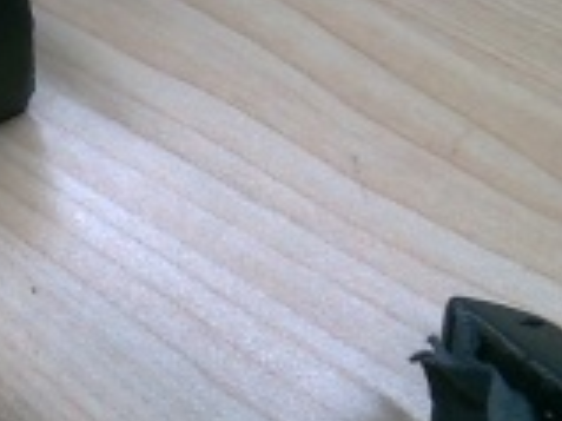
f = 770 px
Judging from the image, how far is the point at x=330, y=40 from the point at x=454, y=153 in millimetres? Return JSON.
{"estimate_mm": 33}
Judging from the image, how far is the point at x=68, y=235 from the point at x=546, y=19 in millimetres? Return JSON.
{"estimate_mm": 105}
Judging from the image, how far is the point at x=118, y=373 from the point at x=358, y=72 in millimetres? Return JSON.
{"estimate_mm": 75}
How far into the scene is the point at x=68, y=235, counting from the camera in millimetres? Return JSON.
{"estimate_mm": 119}
What's the depth of the point at x=118, y=373 in this frame in millimetres? Return JSON.
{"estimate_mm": 107}
depth from camera for the point at x=330, y=40
(in millimetres) Return JSON.
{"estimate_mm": 155}
